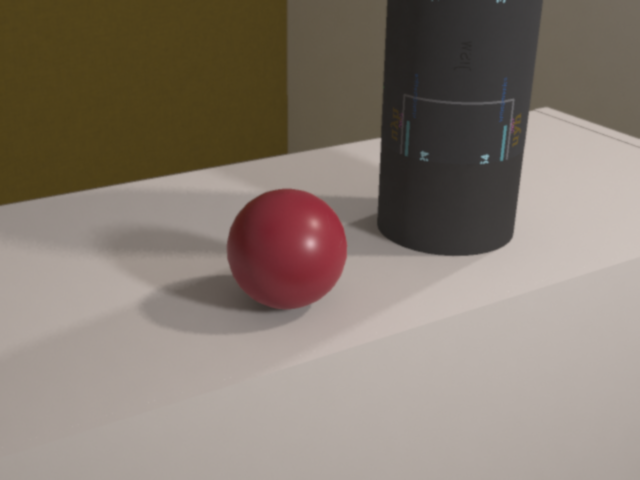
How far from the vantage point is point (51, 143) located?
2.941m

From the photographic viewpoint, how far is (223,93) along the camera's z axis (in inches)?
142.93

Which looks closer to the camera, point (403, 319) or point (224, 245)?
point (403, 319)

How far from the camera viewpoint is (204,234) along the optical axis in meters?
0.352

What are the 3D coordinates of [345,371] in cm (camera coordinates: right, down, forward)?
(0.9, 4.4, 27.6)

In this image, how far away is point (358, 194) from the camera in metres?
0.396

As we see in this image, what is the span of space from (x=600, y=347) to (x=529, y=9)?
0.145 m

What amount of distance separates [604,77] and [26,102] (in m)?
2.105

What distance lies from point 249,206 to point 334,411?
7.6cm

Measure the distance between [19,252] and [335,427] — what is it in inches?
5.90

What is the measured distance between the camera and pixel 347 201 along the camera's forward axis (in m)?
0.388

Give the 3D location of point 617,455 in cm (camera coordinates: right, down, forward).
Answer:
(14.2, 10.3, 39.0)

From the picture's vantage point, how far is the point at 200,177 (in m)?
0.414

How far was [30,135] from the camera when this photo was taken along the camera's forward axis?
286.0cm

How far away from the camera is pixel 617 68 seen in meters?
3.059

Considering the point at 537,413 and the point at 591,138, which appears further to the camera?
the point at 591,138

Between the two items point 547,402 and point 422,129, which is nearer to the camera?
point 422,129
